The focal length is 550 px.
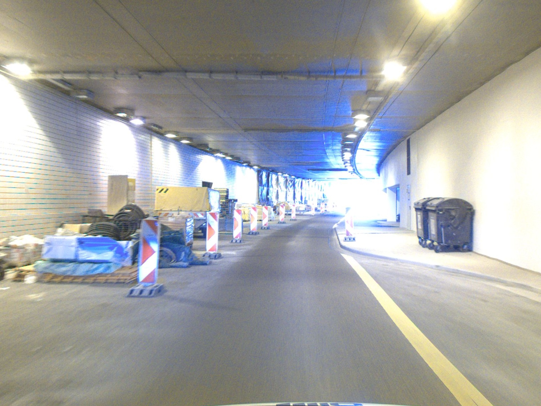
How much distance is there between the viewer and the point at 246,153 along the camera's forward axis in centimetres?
3658

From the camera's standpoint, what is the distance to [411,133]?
24756 millimetres

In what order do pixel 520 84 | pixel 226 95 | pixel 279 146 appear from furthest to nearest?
pixel 279 146
pixel 226 95
pixel 520 84

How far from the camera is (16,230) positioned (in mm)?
13381

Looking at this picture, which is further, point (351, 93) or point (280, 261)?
point (351, 93)

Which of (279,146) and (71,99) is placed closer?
(71,99)

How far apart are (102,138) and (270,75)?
26.9ft

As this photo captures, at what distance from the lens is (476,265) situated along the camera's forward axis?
12.2m

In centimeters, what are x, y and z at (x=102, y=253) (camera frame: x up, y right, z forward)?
(-89, -313, 1031)

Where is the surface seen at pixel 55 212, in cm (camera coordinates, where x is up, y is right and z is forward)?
(-25, -602, 1554)

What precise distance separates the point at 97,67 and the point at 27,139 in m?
2.74

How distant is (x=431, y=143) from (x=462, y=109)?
4.46m

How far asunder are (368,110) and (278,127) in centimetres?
556

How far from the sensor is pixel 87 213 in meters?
17.6

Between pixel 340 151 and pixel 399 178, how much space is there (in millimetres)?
5516

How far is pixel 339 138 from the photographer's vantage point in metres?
26.9

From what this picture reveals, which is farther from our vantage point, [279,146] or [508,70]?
[279,146]

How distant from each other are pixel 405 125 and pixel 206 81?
10362 mm

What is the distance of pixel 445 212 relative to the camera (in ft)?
48.9

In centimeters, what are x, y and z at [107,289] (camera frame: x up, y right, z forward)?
(-139, -275, 934)

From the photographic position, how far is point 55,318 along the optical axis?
7279 mm

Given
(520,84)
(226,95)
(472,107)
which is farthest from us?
(226,95)

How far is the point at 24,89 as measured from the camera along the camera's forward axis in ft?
45.7
